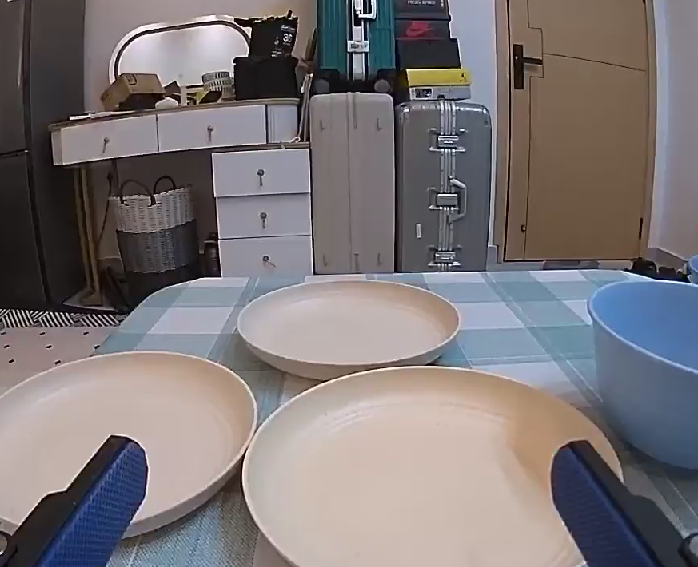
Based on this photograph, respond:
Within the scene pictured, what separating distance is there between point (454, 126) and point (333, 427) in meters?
1.932

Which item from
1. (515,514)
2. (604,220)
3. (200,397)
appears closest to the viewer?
(515,514)

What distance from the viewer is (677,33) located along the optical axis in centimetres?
242.4

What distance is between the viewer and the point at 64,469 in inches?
12.09

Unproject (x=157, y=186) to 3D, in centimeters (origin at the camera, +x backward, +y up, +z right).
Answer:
(-228.4, 48.8, -94.8)

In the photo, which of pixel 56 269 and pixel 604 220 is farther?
pixel 604 220

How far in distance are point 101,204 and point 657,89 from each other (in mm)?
3582

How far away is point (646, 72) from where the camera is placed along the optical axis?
264.2 centimetres

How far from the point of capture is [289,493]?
0.937 feet

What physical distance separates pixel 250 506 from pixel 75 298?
8.164ft

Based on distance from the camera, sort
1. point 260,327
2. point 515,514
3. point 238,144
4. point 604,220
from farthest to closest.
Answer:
point 604,220 > point 238,144 > point 260,327 > point 515,514

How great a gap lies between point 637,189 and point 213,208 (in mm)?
2692

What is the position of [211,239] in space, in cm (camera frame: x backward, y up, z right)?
(-236.7, 22.3, -68.1)

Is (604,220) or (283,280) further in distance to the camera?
(604,220)

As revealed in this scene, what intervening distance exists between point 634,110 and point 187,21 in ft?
9.161

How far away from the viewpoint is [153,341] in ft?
1.802

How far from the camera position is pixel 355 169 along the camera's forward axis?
2.116 metres

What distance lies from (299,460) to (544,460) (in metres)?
0.170

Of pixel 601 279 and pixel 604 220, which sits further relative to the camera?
pixel 604 220

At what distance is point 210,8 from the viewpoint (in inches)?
89.60

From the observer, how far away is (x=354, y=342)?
1.671 ft

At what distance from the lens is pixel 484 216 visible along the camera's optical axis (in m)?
2.187

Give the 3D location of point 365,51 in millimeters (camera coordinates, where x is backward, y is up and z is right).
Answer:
(-2056, 1054, 76)
